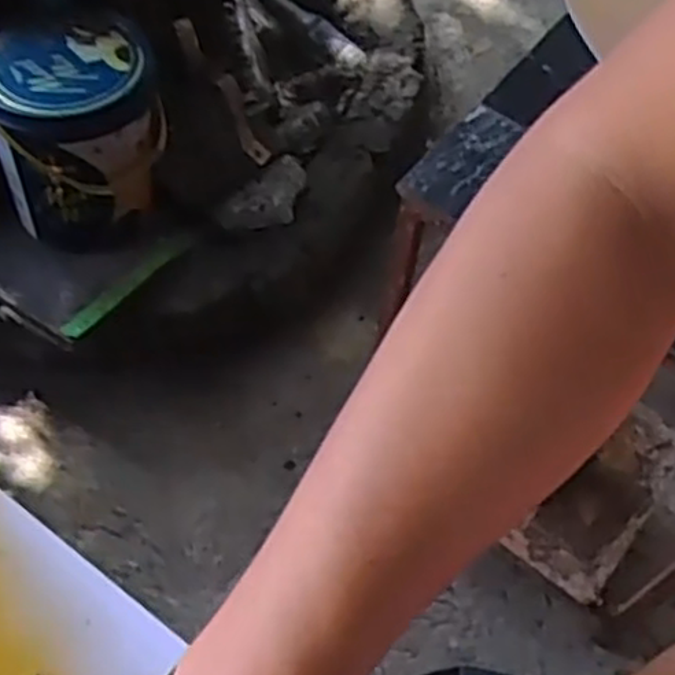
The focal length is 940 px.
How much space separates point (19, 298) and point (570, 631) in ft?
2.748

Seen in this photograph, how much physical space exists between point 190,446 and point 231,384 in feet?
0.356

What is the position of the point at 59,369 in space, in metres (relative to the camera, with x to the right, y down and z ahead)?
(-0.403, 0.047, 1.341)

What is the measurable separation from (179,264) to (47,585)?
0.902 meters

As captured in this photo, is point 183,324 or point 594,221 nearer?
point 594,221

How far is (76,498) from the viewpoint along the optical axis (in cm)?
125.1

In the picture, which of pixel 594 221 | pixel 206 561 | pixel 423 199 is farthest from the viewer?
pixel 206 561

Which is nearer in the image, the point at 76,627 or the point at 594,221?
the point at 594,221

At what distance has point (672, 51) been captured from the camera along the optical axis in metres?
0.285

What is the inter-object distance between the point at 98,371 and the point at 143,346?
8.6 cm

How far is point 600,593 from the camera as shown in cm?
112.6

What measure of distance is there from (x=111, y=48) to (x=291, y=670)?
1026 millimetres

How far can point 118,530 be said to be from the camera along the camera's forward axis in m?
1.238

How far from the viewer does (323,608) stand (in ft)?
0.989

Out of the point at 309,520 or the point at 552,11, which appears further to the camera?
the point at 552,11

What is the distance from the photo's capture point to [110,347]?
129.9 centimetres

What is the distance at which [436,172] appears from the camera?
2.689ft

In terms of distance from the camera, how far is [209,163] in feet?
4.386

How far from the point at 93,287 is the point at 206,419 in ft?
0.813

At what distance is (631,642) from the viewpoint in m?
1.206

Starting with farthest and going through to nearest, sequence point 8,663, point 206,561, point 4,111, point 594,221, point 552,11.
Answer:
point 552,11 → point 206,561 → point 4,111 → point 8,663 → point 594,221

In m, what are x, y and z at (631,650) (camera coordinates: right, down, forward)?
(0.374, 0.399, 1.199)

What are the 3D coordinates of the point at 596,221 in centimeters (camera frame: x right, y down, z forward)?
(8.1, -3.6, 29.7)
